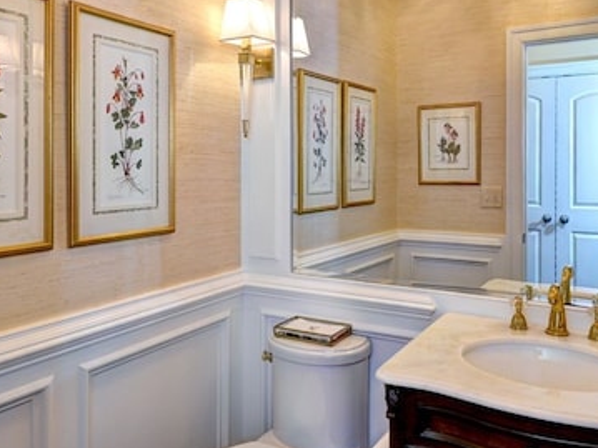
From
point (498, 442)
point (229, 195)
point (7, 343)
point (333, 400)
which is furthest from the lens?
point (229, 195)

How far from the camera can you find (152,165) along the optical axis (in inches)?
65.1

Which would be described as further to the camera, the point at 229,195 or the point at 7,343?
the point at 229,195

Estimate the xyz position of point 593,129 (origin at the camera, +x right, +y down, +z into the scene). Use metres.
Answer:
(0.84, -0.27, 1.32)

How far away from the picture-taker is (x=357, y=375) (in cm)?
164

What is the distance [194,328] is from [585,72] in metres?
1.50

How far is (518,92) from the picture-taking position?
1463 millimetres

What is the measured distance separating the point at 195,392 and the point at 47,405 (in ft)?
1.75

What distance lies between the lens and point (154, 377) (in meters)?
1.70

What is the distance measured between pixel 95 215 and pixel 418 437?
1.07 meters

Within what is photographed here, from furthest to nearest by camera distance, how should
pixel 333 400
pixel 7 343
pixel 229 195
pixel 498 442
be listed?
1. pixel 229 195
2. pixel 333 400
3. pixel 7 343
4. pixel 498 442

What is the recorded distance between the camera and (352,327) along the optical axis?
5.71 ft

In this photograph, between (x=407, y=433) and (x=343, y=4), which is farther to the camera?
(x=343, y=4)

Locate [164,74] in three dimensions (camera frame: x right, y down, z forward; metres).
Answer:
(-0.43, -0.49, 1.67)

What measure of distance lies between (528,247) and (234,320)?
3.69 ft

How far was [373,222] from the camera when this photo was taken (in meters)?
1.81

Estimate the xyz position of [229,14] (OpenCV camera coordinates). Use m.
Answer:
(-0.24, -0.75, 1.78)

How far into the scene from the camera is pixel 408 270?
5.53 ft

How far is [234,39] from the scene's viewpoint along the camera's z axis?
1.78 meters

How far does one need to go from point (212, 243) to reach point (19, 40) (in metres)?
0.88

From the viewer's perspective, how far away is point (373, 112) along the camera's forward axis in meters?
1.78

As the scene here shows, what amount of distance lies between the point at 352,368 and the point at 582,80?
1.12 m

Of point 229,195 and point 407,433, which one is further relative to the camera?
point 229,195
